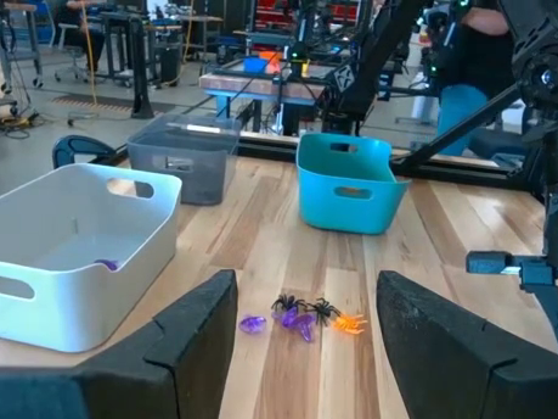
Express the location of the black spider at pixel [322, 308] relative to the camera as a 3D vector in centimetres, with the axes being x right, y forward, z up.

(4.5, 37.2, -8.1)

